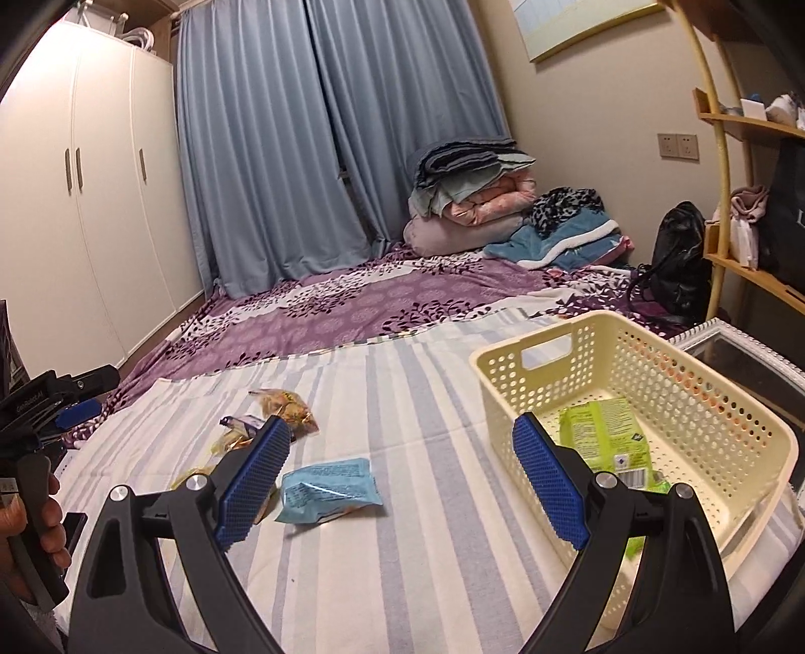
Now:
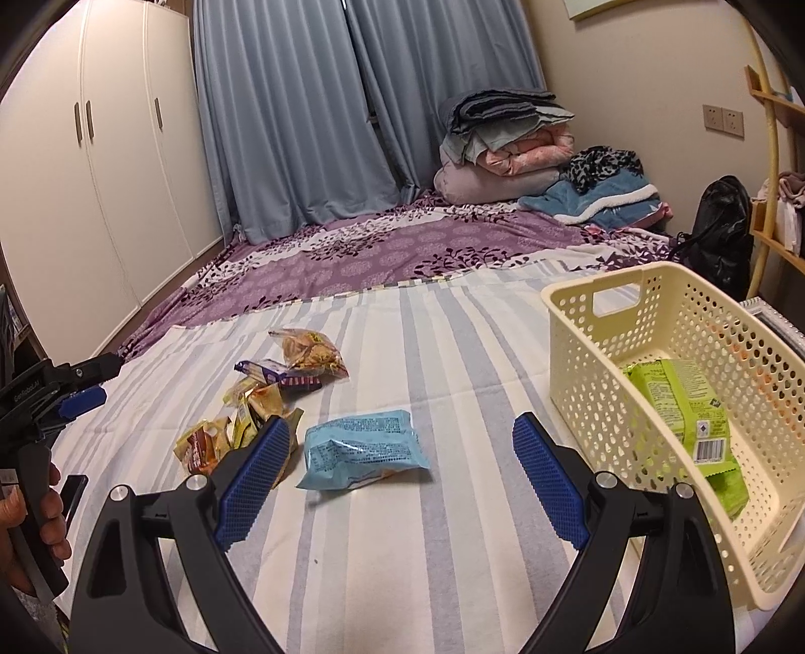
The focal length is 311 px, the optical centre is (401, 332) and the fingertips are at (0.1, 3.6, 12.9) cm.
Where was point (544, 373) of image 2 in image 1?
[487, 421]
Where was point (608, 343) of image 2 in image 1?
[543, 391]
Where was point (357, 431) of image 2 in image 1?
[323, 475]
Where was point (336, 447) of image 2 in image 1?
[306, 489]
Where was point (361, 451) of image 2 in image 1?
[326, 491]
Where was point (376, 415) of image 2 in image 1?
[340, 462]
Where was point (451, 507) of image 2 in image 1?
[401, 535]
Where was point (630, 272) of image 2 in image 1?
[560, 326]
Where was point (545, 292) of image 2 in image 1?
[473, 356]
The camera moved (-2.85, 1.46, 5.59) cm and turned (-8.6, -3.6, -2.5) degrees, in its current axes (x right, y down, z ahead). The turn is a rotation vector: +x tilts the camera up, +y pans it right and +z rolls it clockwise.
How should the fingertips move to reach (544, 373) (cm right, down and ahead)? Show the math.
Same point in image 1: (487, 421)
Lens distortion: too large to triangulate
Depth: about 29.3 cm
Right of the camera: about 14.6 cm
Down from the camera: about 4.2 cm
Offset = (right, down, depth) - fingertips = (14.6, 4.2, 29.3) - (0.1, 3.6, 12.9) = (14.5, 0.6, 16.4) cm
Between the fingers? no
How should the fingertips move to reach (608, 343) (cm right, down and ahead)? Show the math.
Same point in image 1: (543, 391)
Lens distortion: too large to triangulate
Depth: about 25.9 cm
Right of the camera: about 20.5 cm
Down from the camera: about 1.2 cm
Offset = (right, down, depth) - fingertips = (20.5, 1.2, 25.9) - (0.1, 3.6, 12.9) = (20.4, -2.4, 13.0) cm
Between the fingers? no
